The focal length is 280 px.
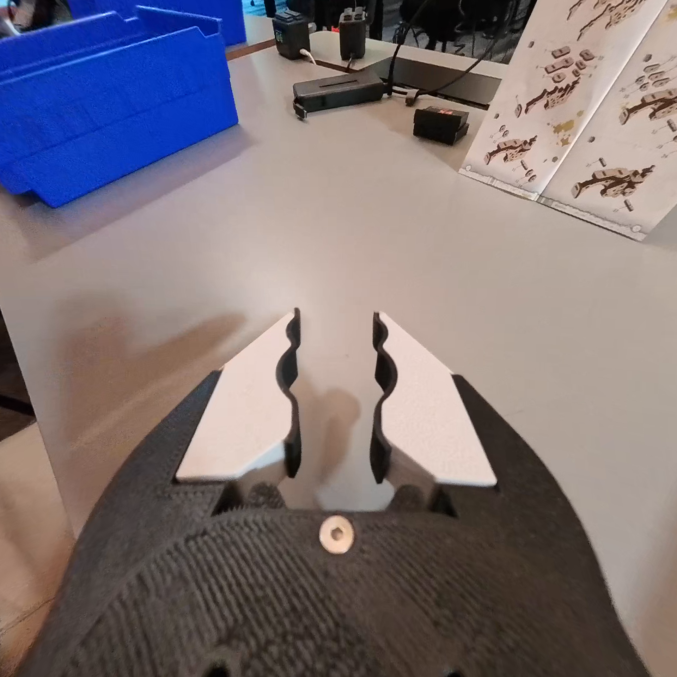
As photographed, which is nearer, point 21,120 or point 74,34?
point 21,120

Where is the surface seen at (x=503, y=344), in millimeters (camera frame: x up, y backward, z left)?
(-4, -194, -113)

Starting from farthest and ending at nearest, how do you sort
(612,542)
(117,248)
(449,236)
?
(117,248) > (449,236) > (612,542)

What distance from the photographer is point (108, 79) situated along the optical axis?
289 mm

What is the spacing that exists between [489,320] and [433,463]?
169 millimetres

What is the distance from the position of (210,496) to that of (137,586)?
0.67 inches

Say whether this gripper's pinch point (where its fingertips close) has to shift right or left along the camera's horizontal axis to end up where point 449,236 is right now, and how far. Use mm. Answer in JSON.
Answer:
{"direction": "right", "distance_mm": 100}

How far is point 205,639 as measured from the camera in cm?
3.9

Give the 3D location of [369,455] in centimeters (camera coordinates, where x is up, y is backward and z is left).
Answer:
(-6.6, -16.1, -1.8)

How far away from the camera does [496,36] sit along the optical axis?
3.997 feet

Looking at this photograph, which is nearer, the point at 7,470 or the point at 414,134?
the point at 7,470

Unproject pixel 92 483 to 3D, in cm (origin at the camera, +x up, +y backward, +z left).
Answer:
(-8.3, -16.2, 14.1)

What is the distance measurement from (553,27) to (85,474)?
1.549 feet

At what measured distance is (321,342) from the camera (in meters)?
0.204

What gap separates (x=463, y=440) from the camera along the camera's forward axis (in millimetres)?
71

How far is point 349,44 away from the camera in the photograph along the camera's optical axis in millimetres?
523

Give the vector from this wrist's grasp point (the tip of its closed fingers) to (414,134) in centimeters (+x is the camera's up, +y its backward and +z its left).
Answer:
(24.4, -20.7, -9.7)

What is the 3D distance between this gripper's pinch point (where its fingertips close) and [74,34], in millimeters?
581

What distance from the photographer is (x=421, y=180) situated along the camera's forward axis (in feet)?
1.013

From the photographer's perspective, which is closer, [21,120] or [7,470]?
[7,470]

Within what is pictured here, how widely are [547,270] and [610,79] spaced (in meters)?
0.156

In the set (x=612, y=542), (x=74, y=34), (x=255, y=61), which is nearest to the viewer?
(x=612, y=542)

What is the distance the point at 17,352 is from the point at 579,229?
471 mm

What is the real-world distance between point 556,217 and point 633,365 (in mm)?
152

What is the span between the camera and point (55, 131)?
11.25 inches

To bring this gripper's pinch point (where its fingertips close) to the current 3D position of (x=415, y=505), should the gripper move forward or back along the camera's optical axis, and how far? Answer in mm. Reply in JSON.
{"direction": "back", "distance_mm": 95}

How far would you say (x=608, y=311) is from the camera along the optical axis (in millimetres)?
202
